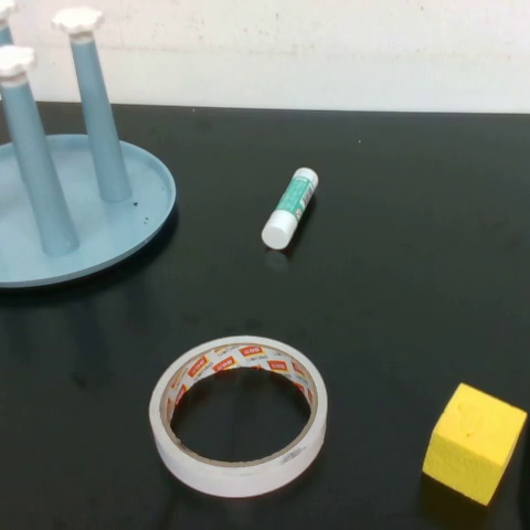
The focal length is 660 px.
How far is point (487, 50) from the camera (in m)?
0.616
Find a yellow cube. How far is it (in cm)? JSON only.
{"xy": [474, 443], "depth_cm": 31.0}
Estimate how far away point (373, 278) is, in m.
0.451
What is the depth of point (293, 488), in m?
0.330
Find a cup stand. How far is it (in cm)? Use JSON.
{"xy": [22, 260], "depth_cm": 46.0}
